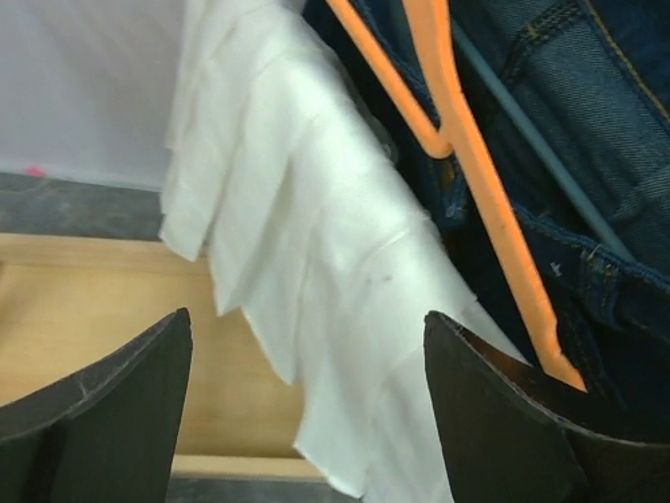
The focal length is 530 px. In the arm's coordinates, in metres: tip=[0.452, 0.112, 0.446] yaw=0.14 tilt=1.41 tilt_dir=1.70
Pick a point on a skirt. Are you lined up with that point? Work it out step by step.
Skirt: pixel (316, 293)
Where the gripper would land if it went straight down: (274, 500)
Gap right in the image ~ 0.014 m
Gap up in the image ~ 0.068 m
Image right, in the arm's axes = (cos(yaw), sin(yaw)) = (cos(0.14), sin(0.14)) = (0.990, 0.140)
Image up, in the arm's axes = (-sin(yaw), cos(yaw)) = (-0.140, 0.990)
Move = gap right * image right + gap up * image up = 0.014 * (0.990, 0.140) + 0.068 * (-0.140, 0.990) = (0.004, 0.069) m
Goal = tip + move = (0.452, 0.112) + (0.004, 0.069) = (0.456, 0.181) m
Length of the move = sqrt(0.004**2 + 0.069**2) = 0.069 m
Lined up (within 0.02 m)? 0.069 >= 0.02, so no
